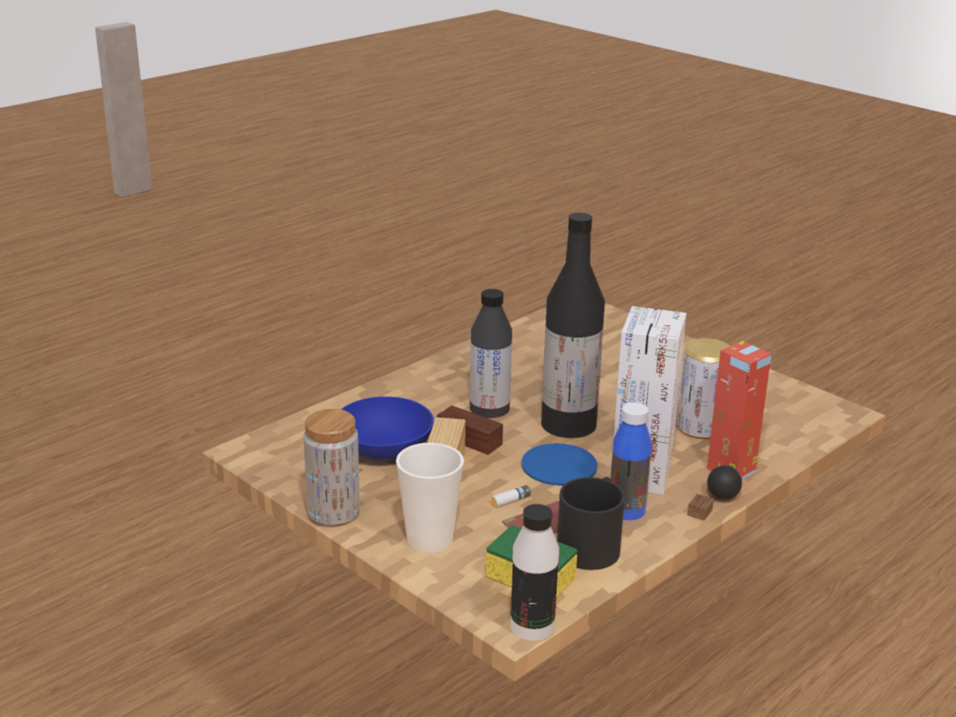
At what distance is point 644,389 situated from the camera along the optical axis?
1.543 metres

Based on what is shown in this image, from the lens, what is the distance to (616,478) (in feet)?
5.031

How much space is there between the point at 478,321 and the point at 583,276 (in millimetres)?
167

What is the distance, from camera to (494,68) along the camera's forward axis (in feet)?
20.861

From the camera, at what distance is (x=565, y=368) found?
167.5 centimetres

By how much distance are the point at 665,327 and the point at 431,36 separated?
5.703 m

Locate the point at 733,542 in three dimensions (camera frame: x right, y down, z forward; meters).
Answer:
(0.555, 0.401, 2.798)

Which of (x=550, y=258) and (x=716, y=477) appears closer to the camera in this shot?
(x=716, y=477)

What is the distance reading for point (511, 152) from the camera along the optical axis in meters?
5.187

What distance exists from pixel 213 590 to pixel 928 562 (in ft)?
4.946

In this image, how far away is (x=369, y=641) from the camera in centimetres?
248.5

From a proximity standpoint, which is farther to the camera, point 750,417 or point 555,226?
point 555,226

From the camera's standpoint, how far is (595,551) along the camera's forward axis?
4.753ft

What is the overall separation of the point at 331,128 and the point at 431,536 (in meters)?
4.171

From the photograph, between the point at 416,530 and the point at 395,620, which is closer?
the point at 416,530

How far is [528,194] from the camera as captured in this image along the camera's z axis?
186.90 inches

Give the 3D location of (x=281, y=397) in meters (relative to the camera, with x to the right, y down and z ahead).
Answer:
(-0.511, 0.101, 3.346)
